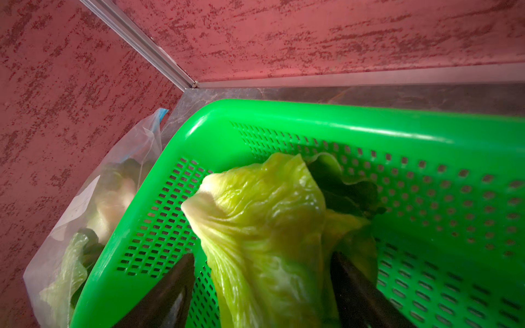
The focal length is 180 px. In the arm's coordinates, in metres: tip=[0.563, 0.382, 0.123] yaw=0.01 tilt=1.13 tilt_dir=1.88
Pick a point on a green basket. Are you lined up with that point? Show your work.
Green basket: at (443, 163)
Spot straight below the gripper: (260, 265)
Offset right in the image ≈ 0.090 m
Offset up in the image ≈ 0.036 m
Image right, in the arm's axes = (cos(yaw), sin(yaw)) = (cos(0.01), sin(0.01)) = (1.000, 0.010)
Image up, in the arm's axes = (-sin(yaw), cos(yaw)) = (-0.010, 1.000)
Move = offset right × image right + offset up × image up = 0.090 × (1.000, 0.010) + 0.036 × (-0.010, 1.000) = (0.090, 0.037) m
Target = tip + move = (0.563, 0.382) + (0.090, 0.037) = (0.653, 0.419) m
Length of the move = √(0.090² + 0.037²) = 0.097 m
Lined up (within 0.02 m)? 0.097 ≥ 0.02, so no
